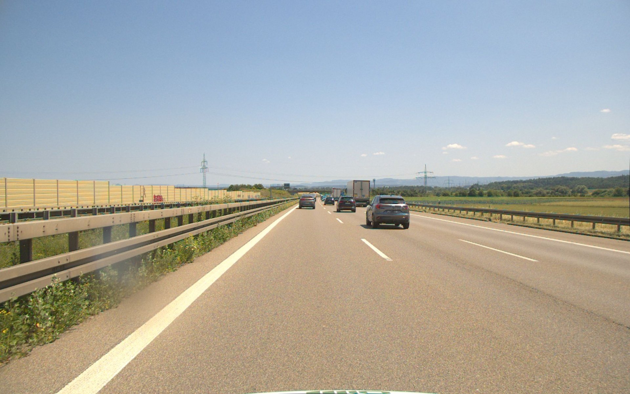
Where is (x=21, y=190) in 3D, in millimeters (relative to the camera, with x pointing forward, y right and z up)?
(51201, -28854, 279)

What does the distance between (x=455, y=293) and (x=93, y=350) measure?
18.0 ft

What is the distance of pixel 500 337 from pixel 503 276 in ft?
15.3

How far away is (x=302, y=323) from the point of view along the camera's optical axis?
644cm

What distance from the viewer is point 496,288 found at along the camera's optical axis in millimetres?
9104

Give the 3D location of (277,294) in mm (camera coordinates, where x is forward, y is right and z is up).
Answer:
(8258, -670, -1500)

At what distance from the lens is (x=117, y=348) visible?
5349mm

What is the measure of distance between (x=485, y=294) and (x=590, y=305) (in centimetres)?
152

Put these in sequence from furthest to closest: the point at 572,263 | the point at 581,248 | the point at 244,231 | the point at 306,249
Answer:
the point at 244,231 → the point at 581,248 → the point at 306,249 → the point at 572,263

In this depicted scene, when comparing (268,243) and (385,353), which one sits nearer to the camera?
(385,353)

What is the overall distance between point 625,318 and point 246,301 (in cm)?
505

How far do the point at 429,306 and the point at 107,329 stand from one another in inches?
165

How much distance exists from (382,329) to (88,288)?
11.8 ft

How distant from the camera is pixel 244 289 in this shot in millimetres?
8532

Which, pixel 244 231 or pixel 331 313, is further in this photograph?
pixel 244 231

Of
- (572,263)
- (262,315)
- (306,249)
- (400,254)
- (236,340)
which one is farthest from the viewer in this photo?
(306,249)

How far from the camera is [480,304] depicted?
25.2 feet

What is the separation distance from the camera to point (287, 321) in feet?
21.3

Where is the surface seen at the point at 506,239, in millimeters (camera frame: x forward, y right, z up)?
(19914, 6985, -1626)

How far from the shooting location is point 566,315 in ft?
23.1

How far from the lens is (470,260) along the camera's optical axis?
1293 cm

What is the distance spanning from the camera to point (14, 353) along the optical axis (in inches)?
187

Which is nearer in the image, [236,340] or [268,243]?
[236,340]
